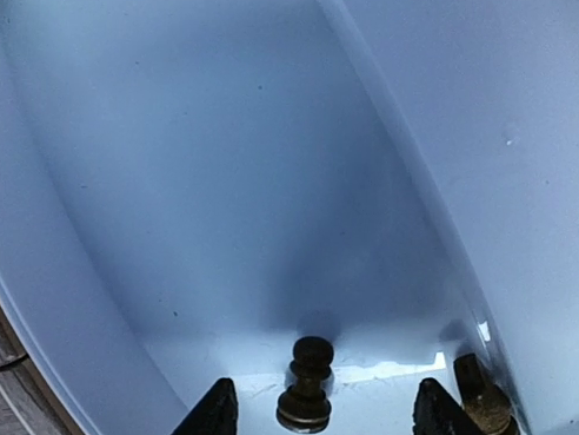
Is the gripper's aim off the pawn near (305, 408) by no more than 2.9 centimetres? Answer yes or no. Yes
